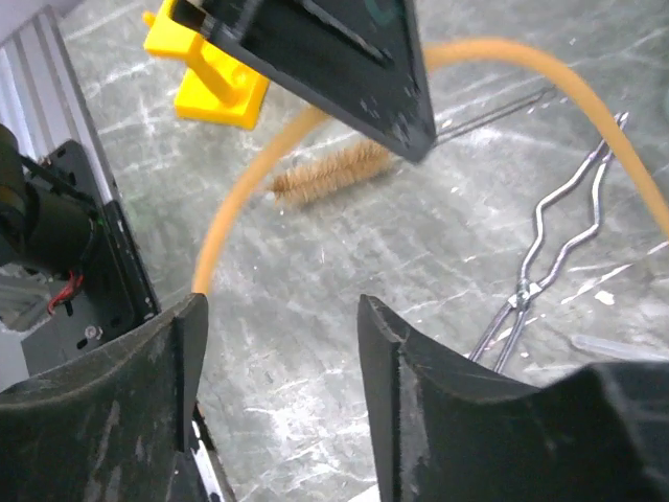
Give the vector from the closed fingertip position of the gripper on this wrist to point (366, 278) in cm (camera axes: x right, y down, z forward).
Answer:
(3.8, 0.0, 15.4)

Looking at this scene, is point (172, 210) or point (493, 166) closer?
point (493, 166)

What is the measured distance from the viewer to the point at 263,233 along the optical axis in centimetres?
33.2

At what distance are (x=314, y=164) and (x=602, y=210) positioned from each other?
0.584ft

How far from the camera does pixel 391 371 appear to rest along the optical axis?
9.5 cm

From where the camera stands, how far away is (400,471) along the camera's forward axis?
8.9 cm

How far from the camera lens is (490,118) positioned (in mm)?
308

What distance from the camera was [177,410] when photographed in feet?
0.363

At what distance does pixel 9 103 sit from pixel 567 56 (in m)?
0.518

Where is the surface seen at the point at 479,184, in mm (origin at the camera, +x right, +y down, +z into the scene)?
(92, -43, 298)

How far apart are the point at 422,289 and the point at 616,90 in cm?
17.0

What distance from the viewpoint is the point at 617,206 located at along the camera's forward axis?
273 millimetres

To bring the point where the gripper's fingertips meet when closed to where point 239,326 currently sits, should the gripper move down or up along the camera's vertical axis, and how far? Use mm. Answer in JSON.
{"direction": "down", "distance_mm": 36}

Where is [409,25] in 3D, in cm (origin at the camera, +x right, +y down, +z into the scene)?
(2.4, -7.3, 14.9)

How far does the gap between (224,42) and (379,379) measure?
102mm

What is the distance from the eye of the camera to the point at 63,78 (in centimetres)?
43.9

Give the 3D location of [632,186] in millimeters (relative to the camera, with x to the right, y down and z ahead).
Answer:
(172, -37, 274)

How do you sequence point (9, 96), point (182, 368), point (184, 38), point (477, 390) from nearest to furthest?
point (477, 390) → point (182, 368) → point (184, 38) → point (9, 96)

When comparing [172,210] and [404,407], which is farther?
[172,210]

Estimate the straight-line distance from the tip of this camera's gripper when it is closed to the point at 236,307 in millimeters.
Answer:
184

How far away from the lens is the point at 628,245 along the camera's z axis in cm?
26.7

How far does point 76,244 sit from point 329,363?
8.52 inches

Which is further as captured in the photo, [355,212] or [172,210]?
[172,210]

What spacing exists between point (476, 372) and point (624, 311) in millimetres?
221

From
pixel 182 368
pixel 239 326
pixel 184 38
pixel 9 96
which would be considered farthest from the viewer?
pixel 9 96

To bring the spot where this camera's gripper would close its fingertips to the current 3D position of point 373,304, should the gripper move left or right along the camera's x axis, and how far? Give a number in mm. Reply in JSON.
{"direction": "right", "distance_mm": 28}

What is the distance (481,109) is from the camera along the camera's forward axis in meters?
0.311
